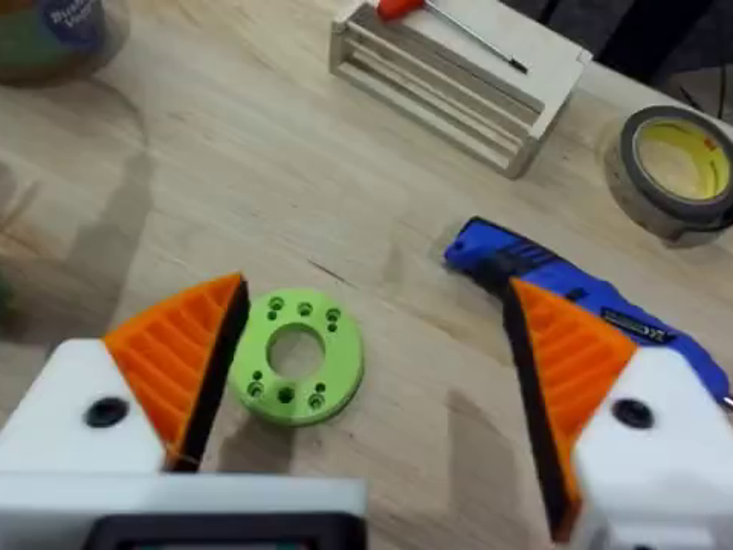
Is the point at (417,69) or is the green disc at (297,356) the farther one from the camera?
the point at (417,69)

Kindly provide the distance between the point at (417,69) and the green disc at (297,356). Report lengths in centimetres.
about 24.6 centimetres

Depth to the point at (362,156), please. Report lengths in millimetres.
about 444 millimetres

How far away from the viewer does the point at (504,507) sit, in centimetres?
about 35.4 centimetres

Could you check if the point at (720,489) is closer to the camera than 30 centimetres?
yes

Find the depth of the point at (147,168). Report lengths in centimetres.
about 41.4 centimetres

